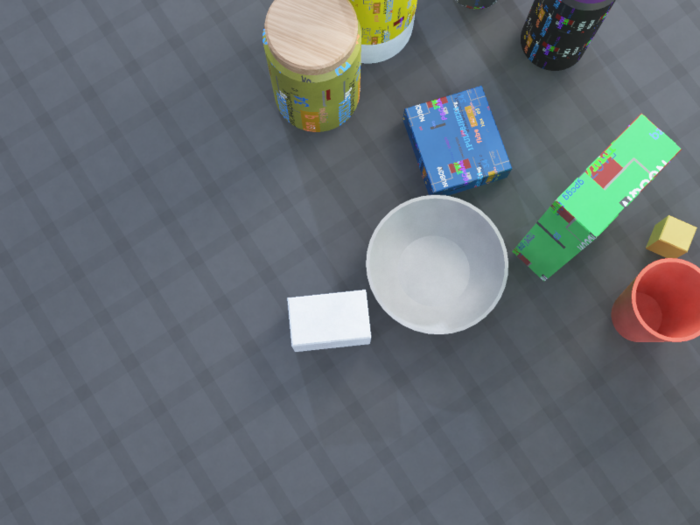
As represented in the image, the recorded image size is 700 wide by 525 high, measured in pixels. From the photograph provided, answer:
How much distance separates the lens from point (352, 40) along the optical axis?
70.1cm

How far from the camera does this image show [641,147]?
0.65 metres

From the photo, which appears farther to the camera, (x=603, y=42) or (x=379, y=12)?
(x=603, y=42)

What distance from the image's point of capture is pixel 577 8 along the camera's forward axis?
2.375 ft

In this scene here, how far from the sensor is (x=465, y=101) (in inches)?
31.92

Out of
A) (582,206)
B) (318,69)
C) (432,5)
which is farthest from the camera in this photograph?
(432,5)

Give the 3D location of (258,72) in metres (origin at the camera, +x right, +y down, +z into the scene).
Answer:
(-0.087, -0.181, 0.846)

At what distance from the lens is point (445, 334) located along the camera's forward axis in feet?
2.61

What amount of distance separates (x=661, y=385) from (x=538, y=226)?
7.96 inches

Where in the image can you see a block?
(329, 320)

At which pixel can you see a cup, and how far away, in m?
(661, 304), 0.793 m

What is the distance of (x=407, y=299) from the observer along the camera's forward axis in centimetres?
79.6

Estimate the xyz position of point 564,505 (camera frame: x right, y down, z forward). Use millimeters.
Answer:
(185, 209, 767)

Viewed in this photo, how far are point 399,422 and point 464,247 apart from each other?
16.7cm

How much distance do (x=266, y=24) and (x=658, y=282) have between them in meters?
0.39

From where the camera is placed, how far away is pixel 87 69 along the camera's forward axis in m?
0.85

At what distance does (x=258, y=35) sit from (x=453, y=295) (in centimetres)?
31.1

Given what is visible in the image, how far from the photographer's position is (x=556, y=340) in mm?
795
